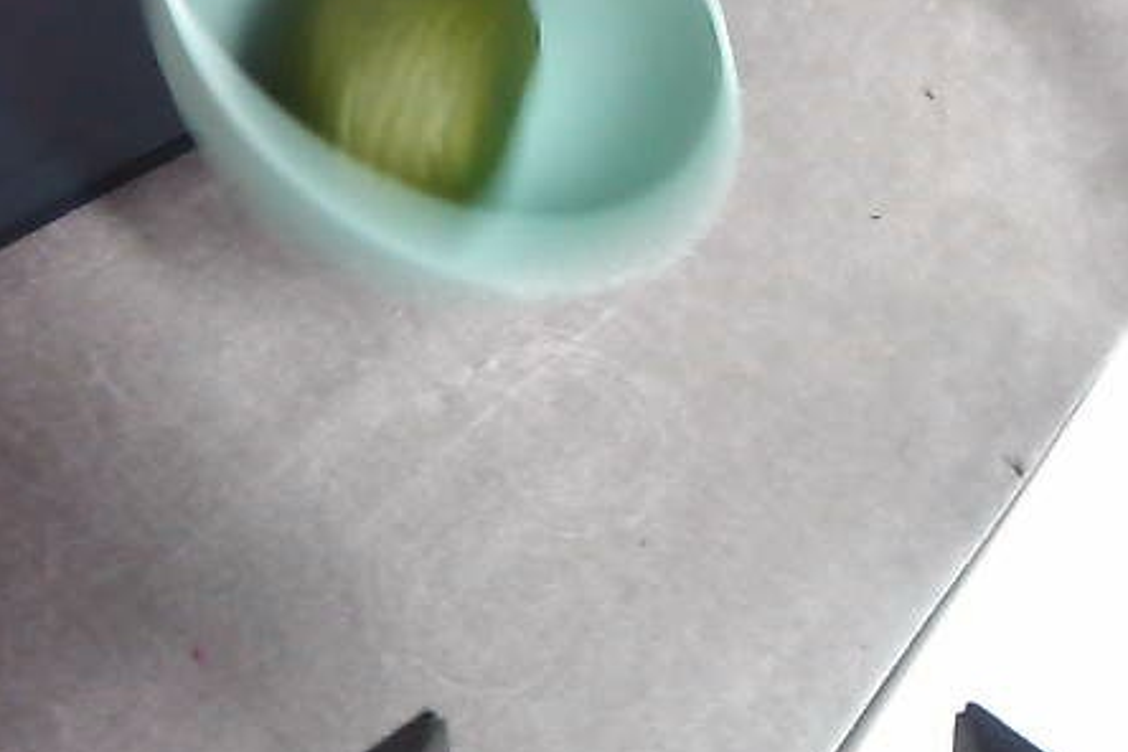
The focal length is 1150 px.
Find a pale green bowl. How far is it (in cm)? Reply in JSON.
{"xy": [616, 176], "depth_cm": 30.0}
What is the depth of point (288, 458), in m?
0.31
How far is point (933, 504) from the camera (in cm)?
40.5
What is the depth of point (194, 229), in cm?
31.9
